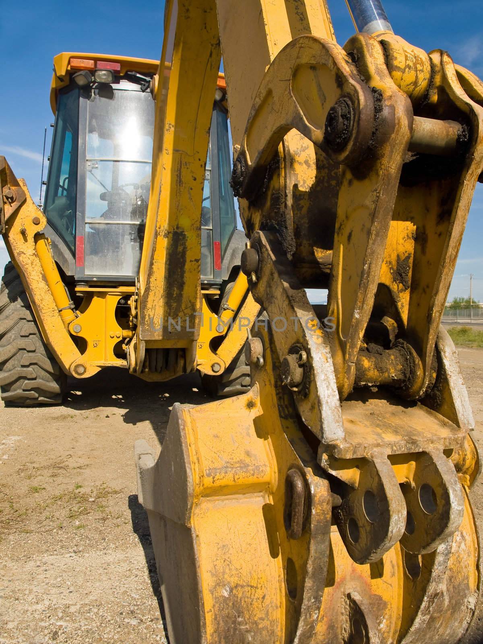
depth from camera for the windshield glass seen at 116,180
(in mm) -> It's 4775 millimeters away.
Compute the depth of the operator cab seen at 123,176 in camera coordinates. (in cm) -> The camera is 478.4 centimeters from the operator cab seen at 123,176.
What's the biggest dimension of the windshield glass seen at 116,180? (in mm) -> around 1292 millimeters
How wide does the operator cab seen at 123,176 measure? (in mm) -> About 1385 millimeters.
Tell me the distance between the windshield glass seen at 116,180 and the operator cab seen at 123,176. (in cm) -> It comes to 5.1 centimeters.
